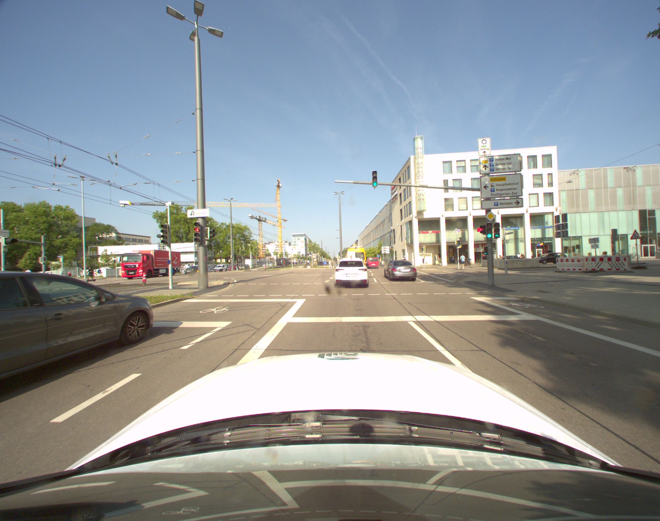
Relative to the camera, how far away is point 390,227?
2700 inches

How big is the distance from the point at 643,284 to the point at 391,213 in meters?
57.9

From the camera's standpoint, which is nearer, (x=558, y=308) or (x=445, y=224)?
(x=558, y=308)

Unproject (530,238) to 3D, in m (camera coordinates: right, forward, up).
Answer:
(36.12, 45.47, 3.68)

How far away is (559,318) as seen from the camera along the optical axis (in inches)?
239

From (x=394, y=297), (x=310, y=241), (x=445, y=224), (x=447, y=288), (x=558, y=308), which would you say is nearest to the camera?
(x=558, y=308)

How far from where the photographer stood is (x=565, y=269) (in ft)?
60.7

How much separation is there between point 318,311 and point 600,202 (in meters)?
66.8

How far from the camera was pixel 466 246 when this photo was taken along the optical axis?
5463 centimetres

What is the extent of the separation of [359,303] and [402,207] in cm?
4967

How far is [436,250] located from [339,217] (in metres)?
22.5

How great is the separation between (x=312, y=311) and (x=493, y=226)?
175ft

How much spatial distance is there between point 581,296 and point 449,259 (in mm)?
50854

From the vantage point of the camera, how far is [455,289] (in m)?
11.8

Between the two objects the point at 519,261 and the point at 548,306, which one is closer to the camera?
the point at 548,306

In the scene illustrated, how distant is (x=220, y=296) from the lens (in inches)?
411

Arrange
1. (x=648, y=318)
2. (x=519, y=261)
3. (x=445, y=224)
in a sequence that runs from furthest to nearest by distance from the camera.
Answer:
(x=445, y=224) → (x=519, y=261) → (x=648, y=318)

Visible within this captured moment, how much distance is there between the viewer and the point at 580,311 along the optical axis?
6.86m

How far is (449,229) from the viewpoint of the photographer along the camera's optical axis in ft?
164

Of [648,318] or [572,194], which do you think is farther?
[572,194]

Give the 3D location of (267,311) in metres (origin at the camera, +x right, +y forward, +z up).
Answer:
(-2.02, 7.43, -1.55)

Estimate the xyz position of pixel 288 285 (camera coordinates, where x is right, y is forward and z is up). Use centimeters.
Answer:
(-272, 1444, -155)

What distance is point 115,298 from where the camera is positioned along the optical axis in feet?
13.7
